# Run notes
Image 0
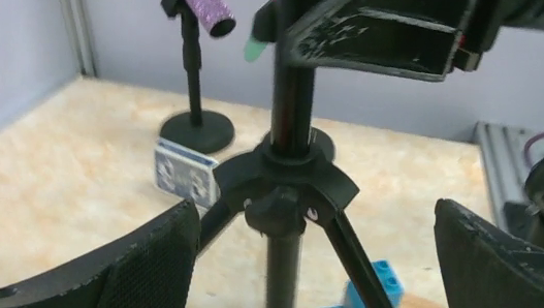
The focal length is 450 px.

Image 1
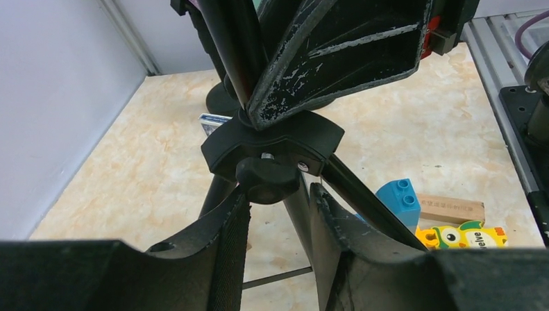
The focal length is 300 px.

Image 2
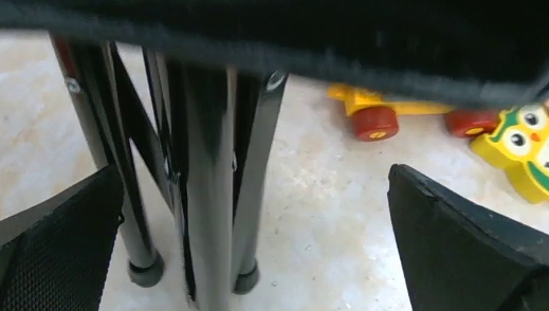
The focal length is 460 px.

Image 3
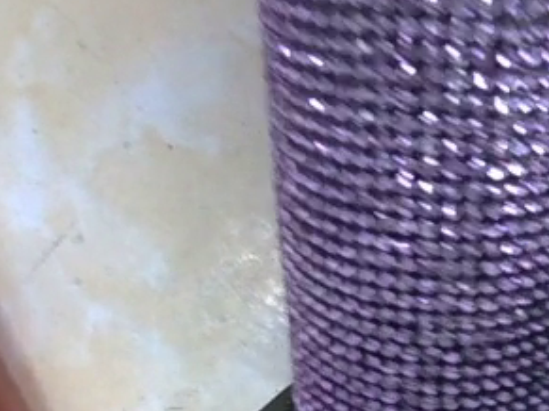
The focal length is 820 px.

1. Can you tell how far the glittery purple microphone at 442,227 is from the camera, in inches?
3.7 inches.
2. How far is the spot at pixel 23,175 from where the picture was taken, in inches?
6.1 inches.
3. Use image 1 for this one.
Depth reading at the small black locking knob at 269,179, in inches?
4.9 inches.
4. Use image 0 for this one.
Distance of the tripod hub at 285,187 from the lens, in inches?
8.0 inches.
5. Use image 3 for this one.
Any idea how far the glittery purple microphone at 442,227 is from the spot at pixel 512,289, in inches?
0.5 inches.
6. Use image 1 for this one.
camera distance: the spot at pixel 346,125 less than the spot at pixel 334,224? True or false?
False.
